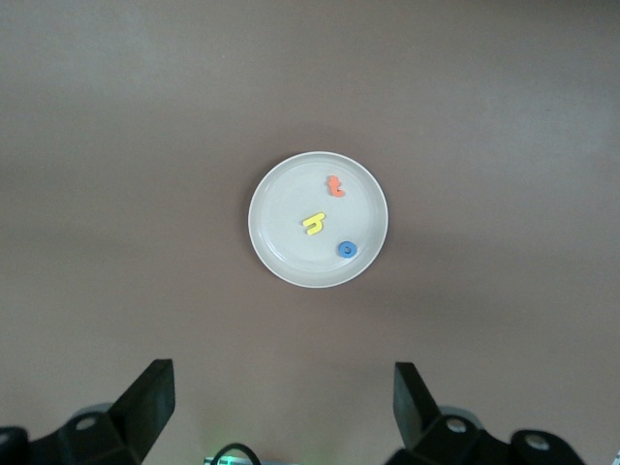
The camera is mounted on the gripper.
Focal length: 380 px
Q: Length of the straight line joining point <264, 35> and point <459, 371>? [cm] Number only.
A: 60.7
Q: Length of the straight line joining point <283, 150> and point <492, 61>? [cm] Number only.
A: 31.3
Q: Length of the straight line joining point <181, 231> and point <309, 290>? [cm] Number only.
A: 21.2
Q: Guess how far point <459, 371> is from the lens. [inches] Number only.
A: 25.2
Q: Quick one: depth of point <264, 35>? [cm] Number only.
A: 48.6
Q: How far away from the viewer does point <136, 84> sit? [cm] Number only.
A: 49.3
